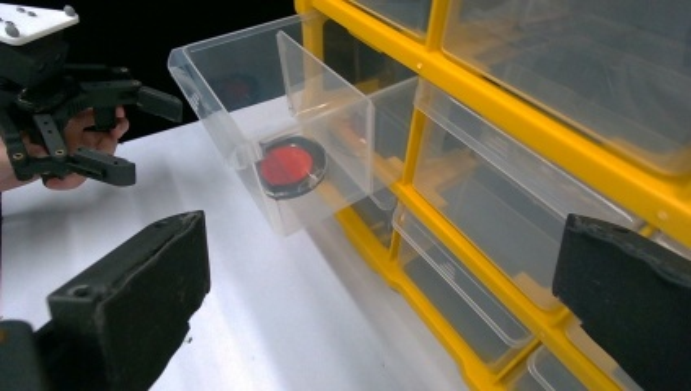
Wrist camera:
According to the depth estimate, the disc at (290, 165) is 188 mm from the camera.
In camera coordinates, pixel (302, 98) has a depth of 262 mm.
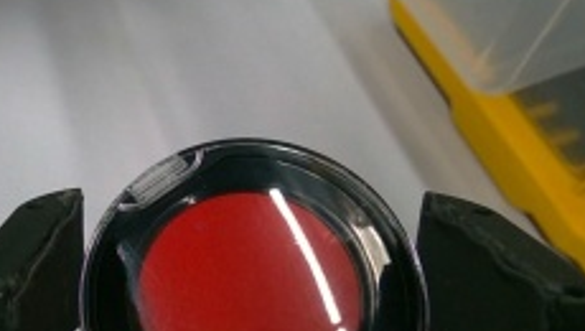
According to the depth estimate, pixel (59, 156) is 241 mm from the camera.
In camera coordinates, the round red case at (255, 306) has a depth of 80 mm.
